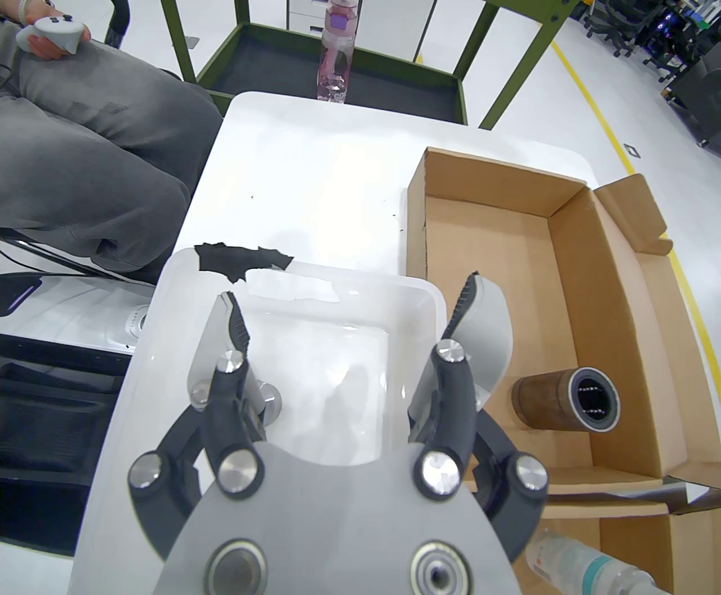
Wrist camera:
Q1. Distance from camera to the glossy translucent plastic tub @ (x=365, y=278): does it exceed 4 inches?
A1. Yes.

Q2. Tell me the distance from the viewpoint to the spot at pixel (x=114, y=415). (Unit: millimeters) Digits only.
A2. 145

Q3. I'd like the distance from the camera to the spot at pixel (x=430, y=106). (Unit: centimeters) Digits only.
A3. 75

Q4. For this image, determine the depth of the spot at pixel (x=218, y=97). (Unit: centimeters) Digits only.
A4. 56

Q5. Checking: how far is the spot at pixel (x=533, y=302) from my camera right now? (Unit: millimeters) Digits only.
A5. 318

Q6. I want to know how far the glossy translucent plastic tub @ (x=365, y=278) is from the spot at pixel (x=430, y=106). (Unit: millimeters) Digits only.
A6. 781

